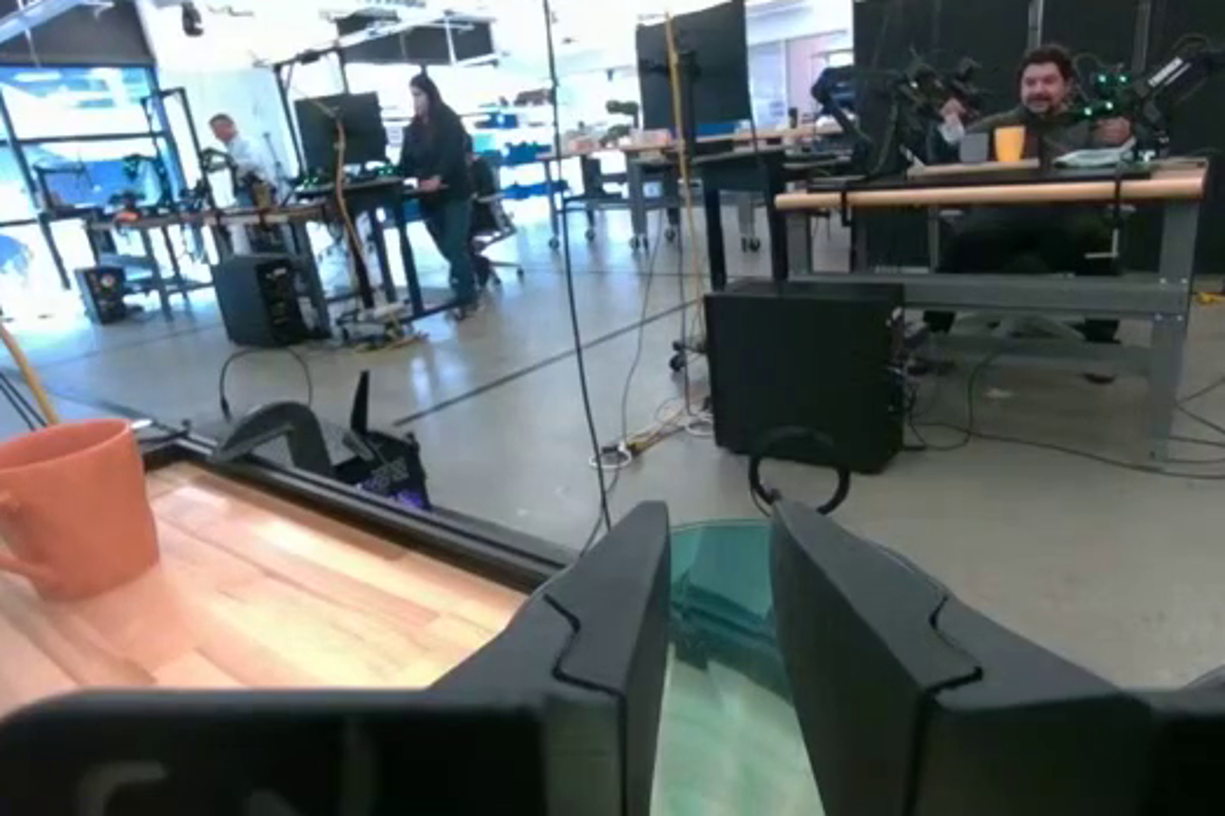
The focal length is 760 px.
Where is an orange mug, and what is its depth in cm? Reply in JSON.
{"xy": [59, 480], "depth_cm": 45.9}
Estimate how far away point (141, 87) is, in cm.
519.2
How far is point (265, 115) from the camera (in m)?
5.259
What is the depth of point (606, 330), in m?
4.161
